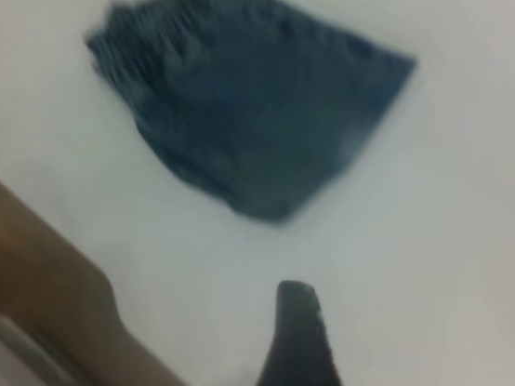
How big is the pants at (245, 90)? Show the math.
True size ~ 30.0 cm
Opposite edges: (109, 12), (356, 153)
Size in pixels = sqrt((356 - 109)**2 + (153 - 12)**2) = 284 px
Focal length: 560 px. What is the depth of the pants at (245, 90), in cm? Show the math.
Depth = focal length * true size / size in pixels = 560 * 30.0 / 284 = 59.2 cm
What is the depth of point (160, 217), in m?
0.552
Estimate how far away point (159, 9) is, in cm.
61.5
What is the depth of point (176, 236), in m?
0.546
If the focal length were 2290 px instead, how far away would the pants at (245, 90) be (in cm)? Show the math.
Depth = focal length * true size / size in pixels = 2290 * 30.0 / 284 = 241.9 cm
